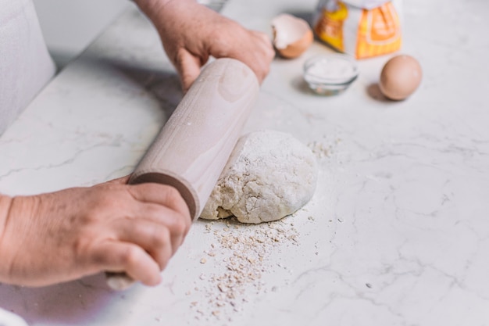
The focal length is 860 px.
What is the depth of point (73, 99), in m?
1.089
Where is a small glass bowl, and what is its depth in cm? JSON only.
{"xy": [330, 73], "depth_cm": 110.3}
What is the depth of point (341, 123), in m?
1.053
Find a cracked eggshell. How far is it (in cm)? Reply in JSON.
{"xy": [291, 35], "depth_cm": 116.9}
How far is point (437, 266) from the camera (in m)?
0.870
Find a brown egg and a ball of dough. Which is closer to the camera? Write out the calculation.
Brown egg: pixel (400, 77), depth ≈ 105.4 cm
Ball of dough: pixel (263, 179), depth ≈ 90.8 cm
Depths: 90.8 < 105.4
Closer: ball of dough
